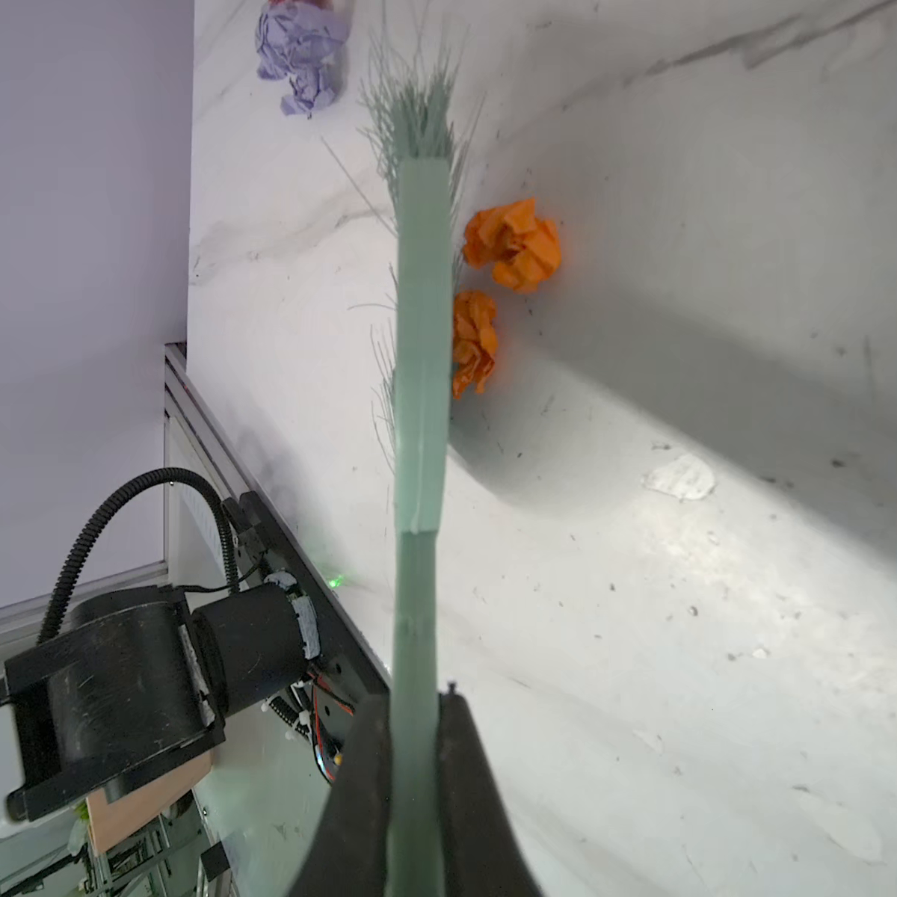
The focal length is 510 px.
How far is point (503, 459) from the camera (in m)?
0.19
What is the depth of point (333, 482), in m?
0.29
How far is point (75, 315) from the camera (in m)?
0.45
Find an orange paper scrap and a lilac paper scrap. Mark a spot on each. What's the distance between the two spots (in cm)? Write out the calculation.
Orange paper scrap: at (514, 241), depth ~ 15.3 cm
Lilac paper scrap: at (300, 32), depth ~ 22.1 cm
Offset across the image ~ 13.6 cm
Depth offset = 22.1 - 15.3 = 6.8 cm
Distance = sqrt(offset across the image**2 + depth offset**2) = sqrt(13.6**2 + 6.8**2) = 15.2 cm
